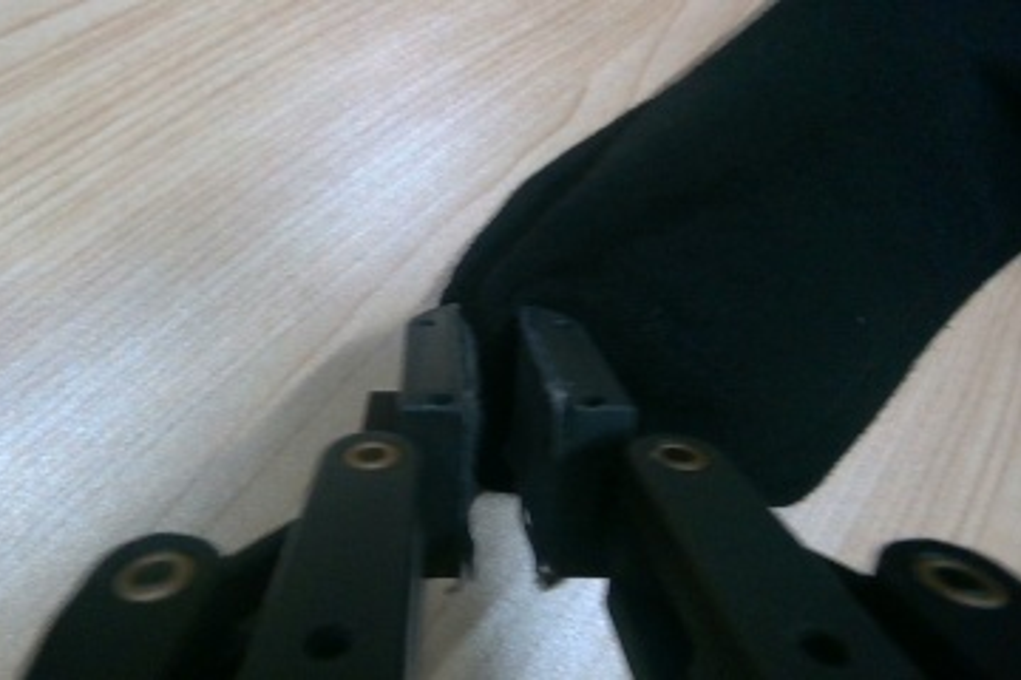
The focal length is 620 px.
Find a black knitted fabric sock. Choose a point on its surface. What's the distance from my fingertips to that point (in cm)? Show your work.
Where the fingertips would meet: at (483, 381), depth ≈ 11.4 cm
Black knitted fabric sock: at (764, 233), depth ≈ 12.2 cm
Ahead = object depth − fingertip depth = 12.2 − 11.4 = 0.8 cm
Right of the fingertips ≈ 5.7 cm
Down from the fingertips ≈ -2.9 cm
Distance = √(ahead² + right² + down²) = √(0.8² + 5.7² + (-2.9)²) = 6.4 cm
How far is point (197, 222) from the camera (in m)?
0.119
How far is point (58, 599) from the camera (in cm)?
9.6
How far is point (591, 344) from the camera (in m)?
0.091
